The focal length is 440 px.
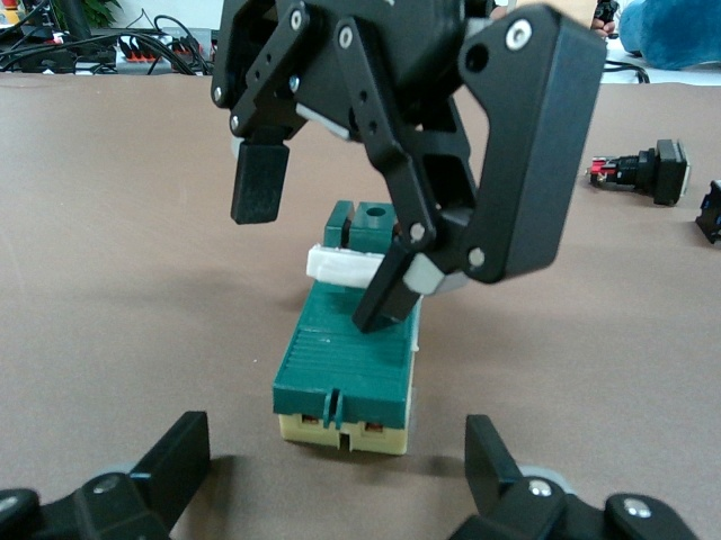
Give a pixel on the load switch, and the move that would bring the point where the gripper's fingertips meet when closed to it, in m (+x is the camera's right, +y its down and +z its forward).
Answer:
[349,361], offset (0.006, -0.033, -0.017)

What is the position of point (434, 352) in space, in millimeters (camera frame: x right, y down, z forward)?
(31, 34, 193)

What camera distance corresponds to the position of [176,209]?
307mm

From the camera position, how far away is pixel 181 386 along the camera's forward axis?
0.583 feet

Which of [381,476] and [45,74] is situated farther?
[45,74]

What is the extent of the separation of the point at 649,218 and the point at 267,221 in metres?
0.258

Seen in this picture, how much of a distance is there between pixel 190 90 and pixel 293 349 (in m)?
0.580

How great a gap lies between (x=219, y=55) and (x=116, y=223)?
0.548 feet

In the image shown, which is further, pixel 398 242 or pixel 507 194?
pixel 398 242

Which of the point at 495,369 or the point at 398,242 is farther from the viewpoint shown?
the point at 495,369

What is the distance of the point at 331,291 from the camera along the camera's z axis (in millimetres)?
176

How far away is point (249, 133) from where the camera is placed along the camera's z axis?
0.176 m

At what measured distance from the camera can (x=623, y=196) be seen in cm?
32.5

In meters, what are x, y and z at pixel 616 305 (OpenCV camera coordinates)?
(0.128, 0.015, 0.219)

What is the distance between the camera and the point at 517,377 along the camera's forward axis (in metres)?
0.181

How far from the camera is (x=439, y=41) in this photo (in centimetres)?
11.0

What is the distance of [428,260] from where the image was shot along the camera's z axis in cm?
12.8

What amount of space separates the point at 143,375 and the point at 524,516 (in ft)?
0.510
